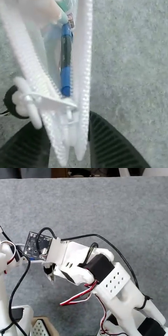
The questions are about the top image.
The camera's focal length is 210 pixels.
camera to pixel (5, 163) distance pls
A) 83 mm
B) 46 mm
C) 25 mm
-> A
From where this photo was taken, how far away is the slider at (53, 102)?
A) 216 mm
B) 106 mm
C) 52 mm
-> B
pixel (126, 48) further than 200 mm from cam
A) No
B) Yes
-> B
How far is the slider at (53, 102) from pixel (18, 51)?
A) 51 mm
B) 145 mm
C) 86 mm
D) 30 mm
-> D
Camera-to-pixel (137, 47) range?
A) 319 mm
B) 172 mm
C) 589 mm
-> A
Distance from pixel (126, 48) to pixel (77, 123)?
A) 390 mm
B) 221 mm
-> B
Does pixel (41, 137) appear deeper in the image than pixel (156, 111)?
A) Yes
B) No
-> B
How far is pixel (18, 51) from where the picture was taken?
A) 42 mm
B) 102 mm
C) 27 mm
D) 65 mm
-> B
